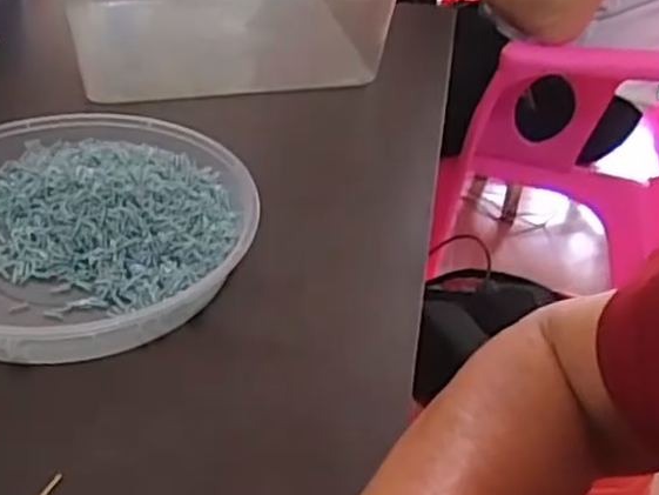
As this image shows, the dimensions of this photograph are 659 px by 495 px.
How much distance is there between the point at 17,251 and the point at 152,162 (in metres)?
0.107

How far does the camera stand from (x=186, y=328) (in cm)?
45.2

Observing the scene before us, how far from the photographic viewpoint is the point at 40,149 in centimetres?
55.4

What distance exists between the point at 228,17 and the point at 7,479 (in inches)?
24.06

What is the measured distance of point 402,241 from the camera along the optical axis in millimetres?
544

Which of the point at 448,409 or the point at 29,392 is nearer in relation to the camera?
the point at 448,409

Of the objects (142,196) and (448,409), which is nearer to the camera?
(448,409)

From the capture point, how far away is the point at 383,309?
499mm

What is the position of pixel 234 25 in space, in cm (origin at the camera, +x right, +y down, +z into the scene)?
(-10.0, -23.3, 82.7)

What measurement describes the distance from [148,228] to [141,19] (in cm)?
40.4

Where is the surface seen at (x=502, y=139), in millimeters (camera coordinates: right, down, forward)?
(258, -165, 1259)

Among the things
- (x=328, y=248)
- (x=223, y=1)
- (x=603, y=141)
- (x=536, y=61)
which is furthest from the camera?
(x=603, y=141)

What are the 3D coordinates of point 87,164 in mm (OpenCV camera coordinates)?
(-163, -56, 524)

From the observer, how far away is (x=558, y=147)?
1275 millimetres

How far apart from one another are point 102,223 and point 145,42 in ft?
1.110

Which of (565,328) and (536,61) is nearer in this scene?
(565,328)

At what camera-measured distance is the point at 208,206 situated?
515mm

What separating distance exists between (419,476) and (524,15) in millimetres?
1035

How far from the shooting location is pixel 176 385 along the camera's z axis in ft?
1.394

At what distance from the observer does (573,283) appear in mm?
1810

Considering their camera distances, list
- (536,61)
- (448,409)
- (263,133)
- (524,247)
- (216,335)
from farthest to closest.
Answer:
(524,247) → (536,61) → (263,133) → (216,335) → (448,409)

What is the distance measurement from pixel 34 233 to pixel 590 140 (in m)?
0.985

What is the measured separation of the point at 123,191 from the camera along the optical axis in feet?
1.633
